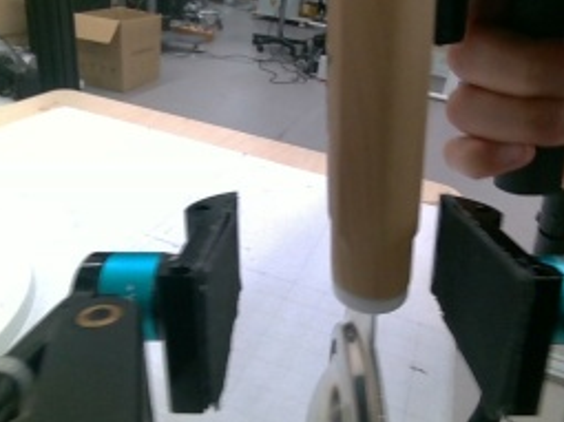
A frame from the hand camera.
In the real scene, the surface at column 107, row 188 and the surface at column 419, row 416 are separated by 0.329 m, point to point.
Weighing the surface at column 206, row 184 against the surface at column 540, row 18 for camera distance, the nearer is the surface at column 540, row 18.
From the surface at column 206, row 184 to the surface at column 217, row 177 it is 0.019 m.
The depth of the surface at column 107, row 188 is 0.449 m.
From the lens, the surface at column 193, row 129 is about 0.623 m away.
